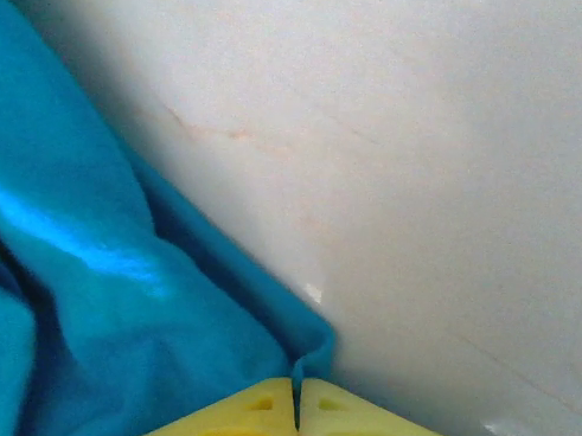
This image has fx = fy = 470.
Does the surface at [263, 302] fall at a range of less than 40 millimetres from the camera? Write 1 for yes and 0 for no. 0
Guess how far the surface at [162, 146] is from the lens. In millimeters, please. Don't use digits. One hundred millimetres
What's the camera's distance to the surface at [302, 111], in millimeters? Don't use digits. Eighty-five millimetres
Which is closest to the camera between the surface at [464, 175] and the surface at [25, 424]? The surface at [464, 175]
